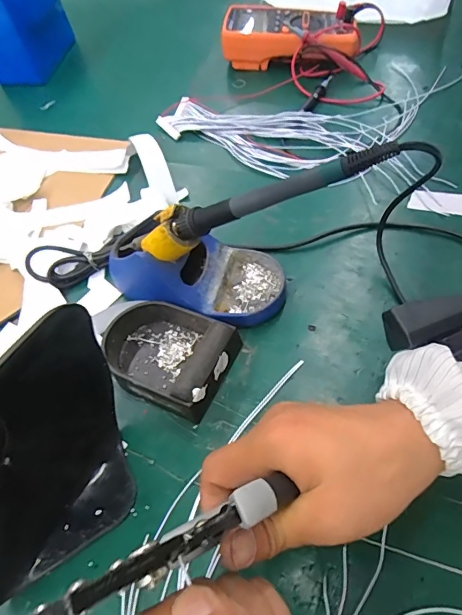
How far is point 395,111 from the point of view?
51.2cm

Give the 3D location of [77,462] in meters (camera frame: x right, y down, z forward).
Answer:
(-0.109, 0.112, 0.322)

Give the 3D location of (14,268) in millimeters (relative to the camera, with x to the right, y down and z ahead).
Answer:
(-210, -39, 443)

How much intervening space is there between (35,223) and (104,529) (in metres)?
0.318

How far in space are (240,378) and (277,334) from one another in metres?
0.051

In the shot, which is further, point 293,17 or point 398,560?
point 293,17

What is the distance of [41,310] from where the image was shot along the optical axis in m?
0.413

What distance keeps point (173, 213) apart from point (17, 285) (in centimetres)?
18.9

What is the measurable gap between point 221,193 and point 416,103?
274mm

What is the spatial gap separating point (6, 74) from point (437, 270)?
62.8 centimetres

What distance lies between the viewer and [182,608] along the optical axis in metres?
0.160

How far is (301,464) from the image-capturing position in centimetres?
21.0

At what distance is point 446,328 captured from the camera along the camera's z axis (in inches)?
10.84

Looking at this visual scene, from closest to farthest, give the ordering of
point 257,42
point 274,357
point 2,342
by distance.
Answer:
point 274,357 < point 2,342 < point 257,42

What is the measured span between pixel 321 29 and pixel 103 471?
57.9 cm

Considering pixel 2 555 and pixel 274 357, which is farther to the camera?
pixel 274 357

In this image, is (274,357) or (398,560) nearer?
(398,560)

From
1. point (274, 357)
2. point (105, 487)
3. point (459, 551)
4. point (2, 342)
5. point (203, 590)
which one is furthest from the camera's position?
point (2, 342)

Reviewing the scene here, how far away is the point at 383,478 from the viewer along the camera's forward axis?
0.683ft

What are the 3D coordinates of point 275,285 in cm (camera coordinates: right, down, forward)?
(4.1, -2.0, 38.3)

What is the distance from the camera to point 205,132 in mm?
532

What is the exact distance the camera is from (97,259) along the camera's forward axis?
42.8 centimetres

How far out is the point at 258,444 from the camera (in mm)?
218
